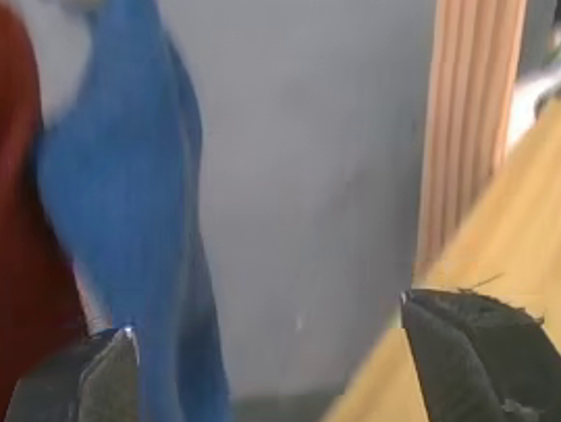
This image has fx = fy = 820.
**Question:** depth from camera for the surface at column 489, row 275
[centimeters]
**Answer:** 37.6 cm

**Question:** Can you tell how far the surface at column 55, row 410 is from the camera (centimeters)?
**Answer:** 7.8 cm

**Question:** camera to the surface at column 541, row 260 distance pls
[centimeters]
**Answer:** 38.0 cm

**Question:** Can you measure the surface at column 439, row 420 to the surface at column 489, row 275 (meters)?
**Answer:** 0.290 m

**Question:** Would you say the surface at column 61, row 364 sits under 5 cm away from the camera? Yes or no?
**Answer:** No

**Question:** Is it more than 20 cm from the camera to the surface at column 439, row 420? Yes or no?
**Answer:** No

